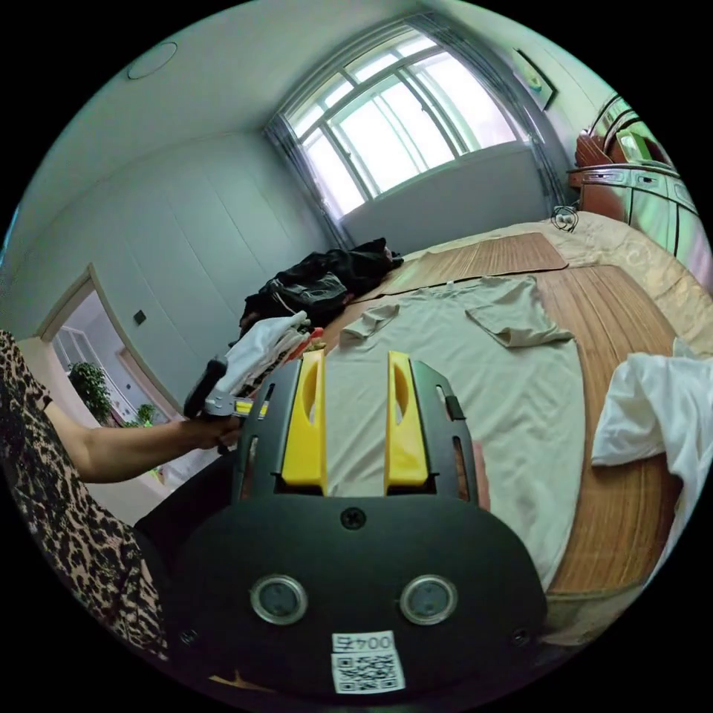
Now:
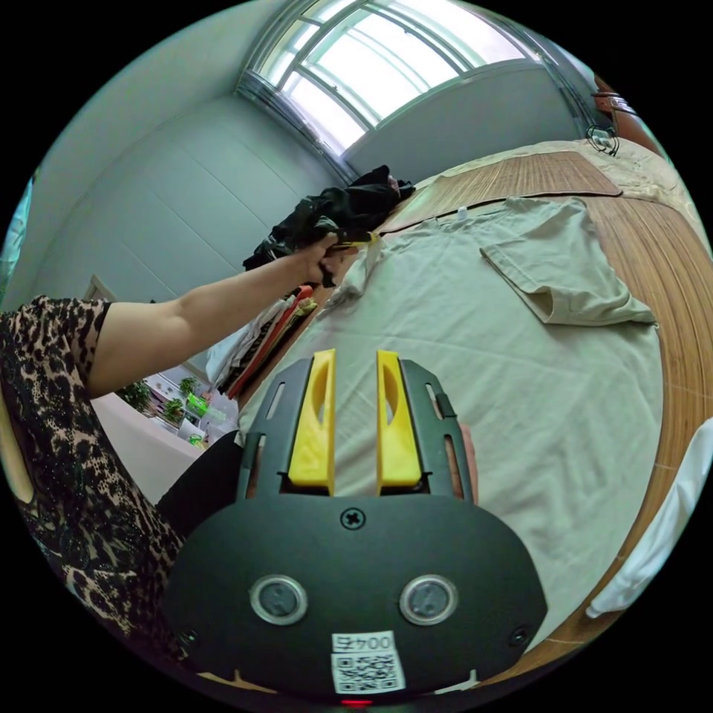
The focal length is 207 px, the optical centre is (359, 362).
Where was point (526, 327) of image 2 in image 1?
[497, 350]
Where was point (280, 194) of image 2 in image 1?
[281, 244]
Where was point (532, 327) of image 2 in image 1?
[500, 350]
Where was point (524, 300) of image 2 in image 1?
[494, 337]
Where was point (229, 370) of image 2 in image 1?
[242, 387]
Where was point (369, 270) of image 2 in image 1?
[378, 321]
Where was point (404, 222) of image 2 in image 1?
[400, 288]
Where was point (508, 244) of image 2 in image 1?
[483, 307]
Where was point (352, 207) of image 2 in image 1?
[354, 269]
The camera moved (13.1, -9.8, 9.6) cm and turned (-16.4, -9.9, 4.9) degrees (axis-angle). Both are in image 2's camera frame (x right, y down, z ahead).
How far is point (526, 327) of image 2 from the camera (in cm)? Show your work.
Same point in image 1: (497, 350)
Lens distortion: too large to triangulate
Depth by eye ≈ 17.2 cm
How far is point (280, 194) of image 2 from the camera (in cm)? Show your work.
Same point in image 1: (281, 244)
Lens distortion: too large to triangulate
Depth by eye ≈ 179.7 cm
